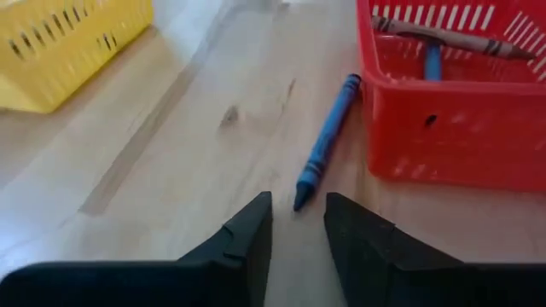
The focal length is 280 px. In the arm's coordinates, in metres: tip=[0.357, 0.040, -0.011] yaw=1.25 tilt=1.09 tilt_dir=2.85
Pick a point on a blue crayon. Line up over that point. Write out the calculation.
Blue crayon: pixel (327, 140)
Where the gripper would land: (300, 205)
Offset right in the picture ≈ 0.014 m
Offset up in the picture ≈ 0.032 m
Picture right, in the arm's axes = (cos(yaw), sin(yaw)) = (cos(1.25), sin(1.25)) = (0.315, 0.949)
Picture up, in the arm's axes = (-sin(yaw), cos(yaw)) = (-0.949, 0.315)
Move = offset right * picture right + offset up * picture up = 0.014 * (0.315, 0.949) + 0.032 * (-0.949, 0.315) = (-0.026, 0.023) m
New position = tip + move = (0.357, 0.040) + (-0.026, 0.023) = (0.331, 0.063) m
Distance to move = sqrt((-0.026)^2 + 0.023^2) = 0.035 m
Lined up before moving (within 0.02 m)? 0.035 >= 0.02, so no
